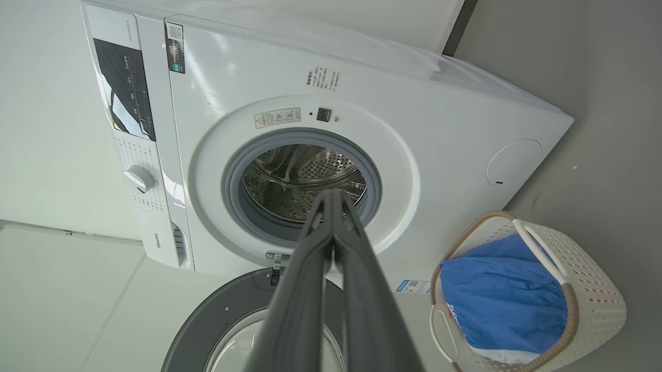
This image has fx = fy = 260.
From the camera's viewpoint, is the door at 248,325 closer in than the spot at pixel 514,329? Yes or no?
no
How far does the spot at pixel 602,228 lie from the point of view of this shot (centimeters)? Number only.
41.1
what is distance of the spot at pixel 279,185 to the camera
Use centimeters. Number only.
99.9
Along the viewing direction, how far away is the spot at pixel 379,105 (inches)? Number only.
16.4
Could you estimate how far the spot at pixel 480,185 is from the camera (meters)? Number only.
0.535
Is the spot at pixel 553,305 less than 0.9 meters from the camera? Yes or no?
yes
